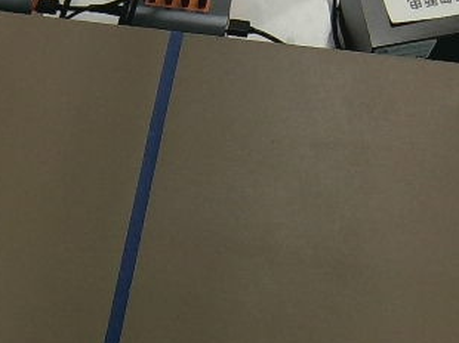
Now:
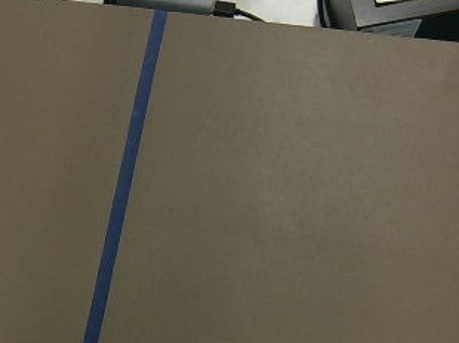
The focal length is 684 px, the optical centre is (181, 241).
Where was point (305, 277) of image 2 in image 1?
[321, 300]
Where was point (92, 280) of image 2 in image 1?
[108, 302]
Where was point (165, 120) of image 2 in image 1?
[180, 142]
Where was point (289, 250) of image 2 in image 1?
[305, 273]
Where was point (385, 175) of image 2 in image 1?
[401, 198]
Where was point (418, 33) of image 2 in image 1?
[432, 54]
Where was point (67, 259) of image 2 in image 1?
[83, 281]
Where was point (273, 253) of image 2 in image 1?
[289, 276]
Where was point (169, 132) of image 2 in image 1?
[185, 154]
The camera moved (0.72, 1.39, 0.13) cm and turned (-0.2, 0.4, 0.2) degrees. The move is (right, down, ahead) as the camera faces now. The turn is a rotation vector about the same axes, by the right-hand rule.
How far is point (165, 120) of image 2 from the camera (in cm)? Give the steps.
Same point in image 1: (180, 142)
Lens distortion: small
Without the rotation = (180, 142) rotated by (0.2, -0.4, -0.2) degrees = (175, 140)
Parallax in y = 140 − 120 = 20 px
Pixels from centre = 140 − 241 = -101 px
Depth = (focal length × move down − pixels from centre × move ahead) / parallax = (684 × 1.39 − (-101) × 0.13) / 20 = (950.76 − (-13.13)) / 20 = 963.89 / 20 = 48.2 cm
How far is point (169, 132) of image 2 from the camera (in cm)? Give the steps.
Same point in image 1: (185, 154)
Lens distortion: small
Without the rotation = (185, 154) rotated by (0.2, -0.4, -0.2) degrees = (180, 152)
Parallax in y = 152 − 132 = 20 px
Pixels from centre = 152 − 241 = -89 px
Depth = (focal length × move down − pixels from centre × move ahead) / parallax = (684 × 1.39 − (-89) × 0.13) / 20 = (950.76 − (-11.57)) / 20 = 962.33 / 20 = 48.1 cm
